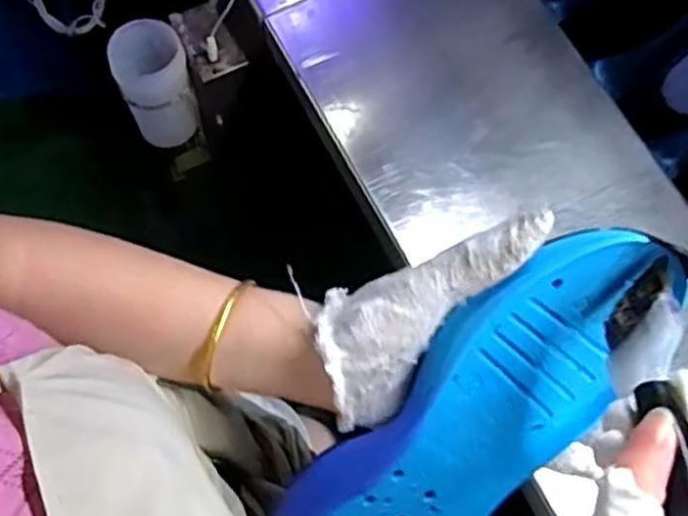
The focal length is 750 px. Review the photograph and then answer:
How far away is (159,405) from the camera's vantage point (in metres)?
0.319

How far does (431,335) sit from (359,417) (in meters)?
0.056

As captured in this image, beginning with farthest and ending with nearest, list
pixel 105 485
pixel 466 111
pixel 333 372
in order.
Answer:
pixel 466 111, pixel 333 372, pixel 105 485

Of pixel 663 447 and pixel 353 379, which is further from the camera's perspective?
pixel 353 379

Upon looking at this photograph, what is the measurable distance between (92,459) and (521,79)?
0.547 metres

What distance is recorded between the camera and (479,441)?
375 mm

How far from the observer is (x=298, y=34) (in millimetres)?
698

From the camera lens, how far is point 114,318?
367mm

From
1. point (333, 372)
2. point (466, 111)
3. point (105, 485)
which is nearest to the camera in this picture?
point (105, 485)

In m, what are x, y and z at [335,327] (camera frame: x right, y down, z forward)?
(-0.005, 0.033, 0.353)

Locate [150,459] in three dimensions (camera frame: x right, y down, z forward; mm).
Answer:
(-77, 79, 286)

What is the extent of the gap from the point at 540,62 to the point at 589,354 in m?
0.409

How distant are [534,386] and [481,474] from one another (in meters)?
0.053

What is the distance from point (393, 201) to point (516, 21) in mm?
222

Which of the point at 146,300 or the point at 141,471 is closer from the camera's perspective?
the point at 141,471

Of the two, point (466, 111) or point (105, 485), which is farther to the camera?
point (466, 111)

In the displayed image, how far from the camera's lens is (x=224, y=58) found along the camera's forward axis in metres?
0.740

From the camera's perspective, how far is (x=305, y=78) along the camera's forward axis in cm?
68.6

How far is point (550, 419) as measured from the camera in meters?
0.380

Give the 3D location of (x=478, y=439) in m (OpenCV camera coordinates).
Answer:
(0.066, 0.090, 0.374)

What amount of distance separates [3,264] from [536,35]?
20.96 inches

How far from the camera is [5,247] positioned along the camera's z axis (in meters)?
0.365

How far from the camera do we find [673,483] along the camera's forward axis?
279mm
